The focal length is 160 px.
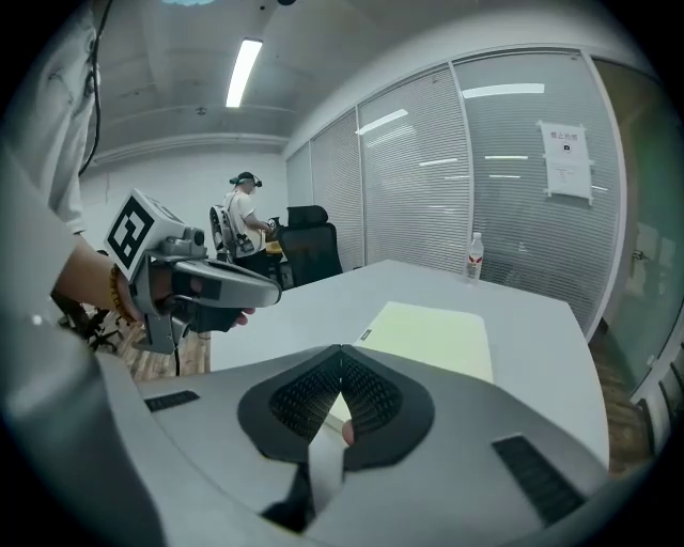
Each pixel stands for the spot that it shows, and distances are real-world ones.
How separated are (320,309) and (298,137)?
3.228m

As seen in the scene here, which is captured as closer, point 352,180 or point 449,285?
point 449,285

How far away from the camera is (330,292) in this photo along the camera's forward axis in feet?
2.061

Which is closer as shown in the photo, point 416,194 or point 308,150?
point 416,194

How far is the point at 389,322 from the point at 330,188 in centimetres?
213.3

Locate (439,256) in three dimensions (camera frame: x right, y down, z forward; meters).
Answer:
(0.794, -0.111, 1.220)

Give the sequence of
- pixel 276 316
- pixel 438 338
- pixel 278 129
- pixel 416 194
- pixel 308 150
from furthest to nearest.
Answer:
pixel 278 129, pixel 308 150, pixel 416 194, pixel 276 316, pixel 438 338

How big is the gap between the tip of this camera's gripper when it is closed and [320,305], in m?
0.445

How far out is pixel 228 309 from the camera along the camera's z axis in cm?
15.4

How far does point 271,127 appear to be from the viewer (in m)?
2.492

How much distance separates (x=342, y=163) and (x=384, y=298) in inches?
73.76

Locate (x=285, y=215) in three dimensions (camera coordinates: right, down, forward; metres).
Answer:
(-1.251, -1.186, 3.255)

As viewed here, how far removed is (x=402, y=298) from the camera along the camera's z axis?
549mm

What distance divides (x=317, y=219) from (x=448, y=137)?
120.3cm

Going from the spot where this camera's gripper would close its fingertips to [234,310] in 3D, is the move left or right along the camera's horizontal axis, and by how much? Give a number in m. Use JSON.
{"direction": "left", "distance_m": 0.116}

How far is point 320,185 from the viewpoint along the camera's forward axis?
2226mm

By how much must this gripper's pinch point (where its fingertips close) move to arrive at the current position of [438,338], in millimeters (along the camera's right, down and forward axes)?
(190, 79, 166)

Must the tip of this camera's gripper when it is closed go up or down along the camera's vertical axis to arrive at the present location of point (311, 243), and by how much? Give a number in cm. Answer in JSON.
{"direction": "up", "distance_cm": 25.7}

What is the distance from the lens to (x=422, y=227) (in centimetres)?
126.9

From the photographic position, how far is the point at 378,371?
71mm

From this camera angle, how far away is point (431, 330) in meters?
0.296

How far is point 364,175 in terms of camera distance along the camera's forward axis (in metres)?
1.585

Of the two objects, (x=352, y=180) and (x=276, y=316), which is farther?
(x=352, y=180)

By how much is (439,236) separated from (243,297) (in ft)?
4.547

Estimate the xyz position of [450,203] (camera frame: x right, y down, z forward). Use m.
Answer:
(0.803, -0.505, 1.036)

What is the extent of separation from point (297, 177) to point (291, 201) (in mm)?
542

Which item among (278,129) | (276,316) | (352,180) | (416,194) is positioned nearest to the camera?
(276,316)
